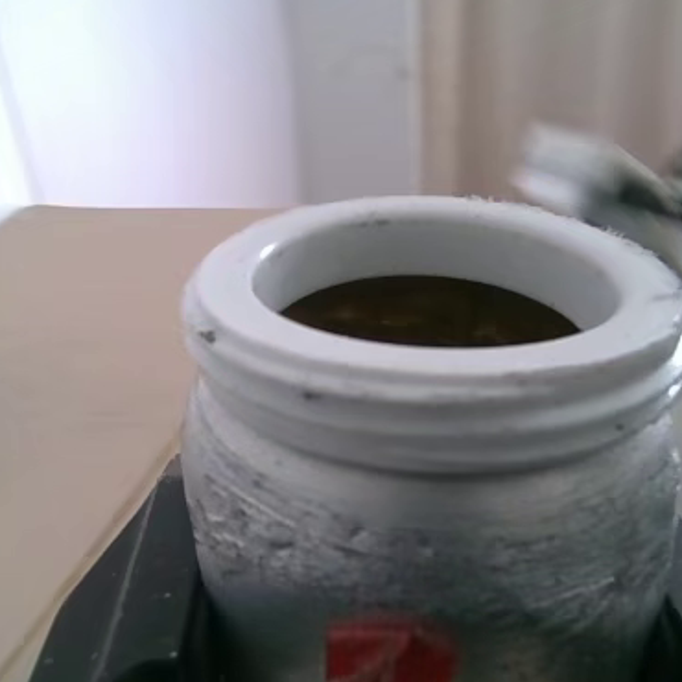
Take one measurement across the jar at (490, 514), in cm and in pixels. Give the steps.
Real size ~ 4.2 cm
Edges: (190, 510), (675, 518)
Apparent size = sqrt((675 - 190)**2 + (518 - 510)**2) = 485 px
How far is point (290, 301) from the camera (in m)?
0.068
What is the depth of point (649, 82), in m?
0.935
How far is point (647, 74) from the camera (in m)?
0.932
